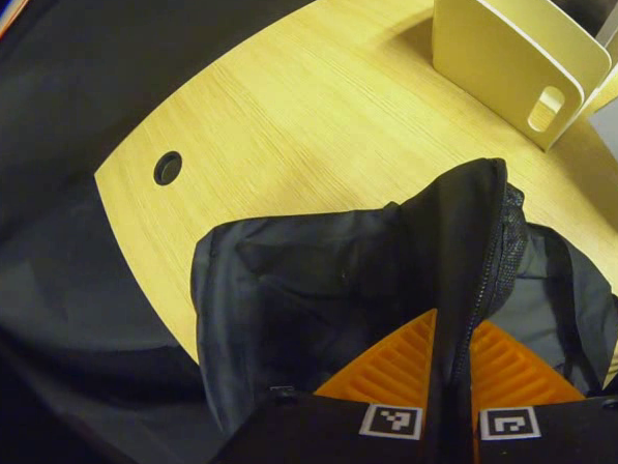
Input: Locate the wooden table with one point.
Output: (325, 111)
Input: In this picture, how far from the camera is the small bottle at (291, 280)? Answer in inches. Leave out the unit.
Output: not visible
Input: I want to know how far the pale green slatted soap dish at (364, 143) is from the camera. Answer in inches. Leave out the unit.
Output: not visible
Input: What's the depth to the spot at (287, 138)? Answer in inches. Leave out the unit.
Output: 17.5
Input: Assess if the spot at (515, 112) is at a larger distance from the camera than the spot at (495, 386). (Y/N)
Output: Y
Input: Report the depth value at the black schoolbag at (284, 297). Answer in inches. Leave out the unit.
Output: 13.6
